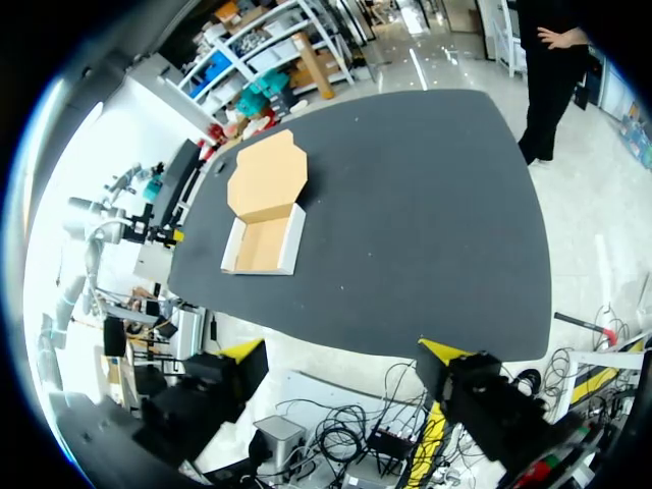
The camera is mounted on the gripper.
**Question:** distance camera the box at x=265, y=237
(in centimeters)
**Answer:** The depth is 48.2 centimeters.

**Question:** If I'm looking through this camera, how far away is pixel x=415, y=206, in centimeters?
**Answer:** Somewhere near 35.6 centimeters.

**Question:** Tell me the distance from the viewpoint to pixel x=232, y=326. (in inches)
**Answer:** It's about 58.4 inches away.

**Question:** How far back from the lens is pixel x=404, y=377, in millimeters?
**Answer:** I'd say 893 millimeters.

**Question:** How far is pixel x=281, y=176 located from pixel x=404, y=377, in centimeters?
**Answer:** The distance is about 98.1 centimeters.

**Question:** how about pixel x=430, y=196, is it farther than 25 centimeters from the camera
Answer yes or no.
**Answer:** Yes

